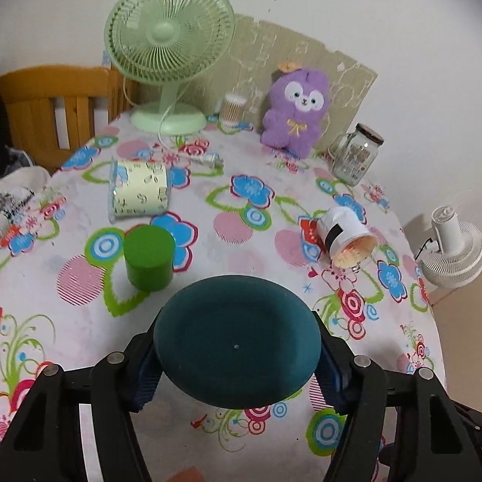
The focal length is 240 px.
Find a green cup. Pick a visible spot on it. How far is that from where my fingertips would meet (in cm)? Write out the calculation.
Where the fingertips would meet: at (236, 312), depth: about 13.1 cm
Green cup: at (148, 257), depth: about 20.0 cm
Forward = object depth - fingertip depth = 20.0 - 13.1 = 6.9 cm
Right of the fingertips: about -7.8 cm
Down from the fingertips: about -2.9 cm
Total distance = sqrt(forward^2 + right^2 + down^2) = sqrt(6.9^2 + (-7.8)^2 + (-2.9)^2) = 10.8 cm
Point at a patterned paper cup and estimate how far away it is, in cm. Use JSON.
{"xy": [138, 192], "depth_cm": 23.7}
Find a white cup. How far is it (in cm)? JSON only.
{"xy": [344, 236], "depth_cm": 28.1}
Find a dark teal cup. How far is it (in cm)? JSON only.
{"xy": [236, 344], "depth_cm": 7.4}
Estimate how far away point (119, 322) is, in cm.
19.9
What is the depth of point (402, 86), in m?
0.391
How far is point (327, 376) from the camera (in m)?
0.073
